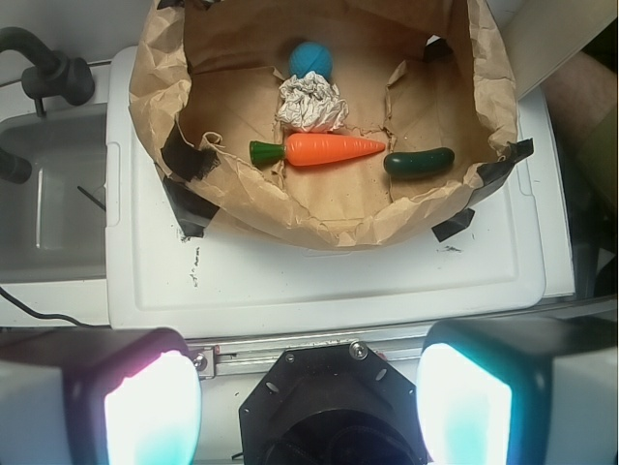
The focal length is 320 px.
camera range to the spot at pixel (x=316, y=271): 30.1 centimetres
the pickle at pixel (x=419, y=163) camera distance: 27.3 centimetres
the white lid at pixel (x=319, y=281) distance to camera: 30.0 centimetres
